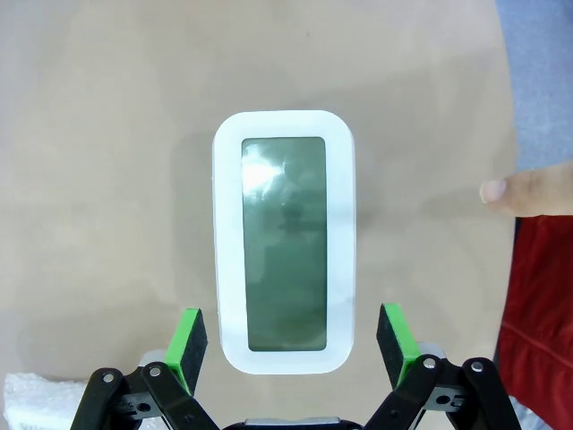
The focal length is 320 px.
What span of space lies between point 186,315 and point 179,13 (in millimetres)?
202

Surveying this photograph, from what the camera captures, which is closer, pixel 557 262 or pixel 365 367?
pixel 365 367

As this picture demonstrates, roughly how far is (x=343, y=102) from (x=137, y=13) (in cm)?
16.8

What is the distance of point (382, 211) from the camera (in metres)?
0.20

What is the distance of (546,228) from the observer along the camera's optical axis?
0.33 m

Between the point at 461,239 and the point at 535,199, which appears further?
the point at 461,239

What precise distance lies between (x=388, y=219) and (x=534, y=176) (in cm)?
12.0

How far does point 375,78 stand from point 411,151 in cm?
5.4

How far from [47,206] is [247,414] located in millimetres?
217

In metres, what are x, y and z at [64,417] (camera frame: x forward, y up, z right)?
(0.157, -0.133, -0.153)

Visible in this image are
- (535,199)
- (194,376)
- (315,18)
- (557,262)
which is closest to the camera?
(535,199)

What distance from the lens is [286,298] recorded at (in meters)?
0.16

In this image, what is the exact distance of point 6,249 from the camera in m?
0.20

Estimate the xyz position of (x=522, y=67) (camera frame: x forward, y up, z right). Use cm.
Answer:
(109.0, 70.8, 107.4)

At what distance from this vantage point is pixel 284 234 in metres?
0.16

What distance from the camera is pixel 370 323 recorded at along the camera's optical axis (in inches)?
8.16

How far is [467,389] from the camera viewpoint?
82 mm

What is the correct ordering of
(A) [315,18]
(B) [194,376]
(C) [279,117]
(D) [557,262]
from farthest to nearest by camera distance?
(D) [557,262] > (A) [315,18] > (C) [279,117] > (B) [194,376]

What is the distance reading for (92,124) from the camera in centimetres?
19.6

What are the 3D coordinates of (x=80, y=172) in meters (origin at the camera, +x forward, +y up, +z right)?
(0.199, 0.036, -0.148)

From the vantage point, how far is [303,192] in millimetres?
155

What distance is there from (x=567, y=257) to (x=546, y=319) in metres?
0.08

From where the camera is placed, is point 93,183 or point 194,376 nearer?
point 194,376
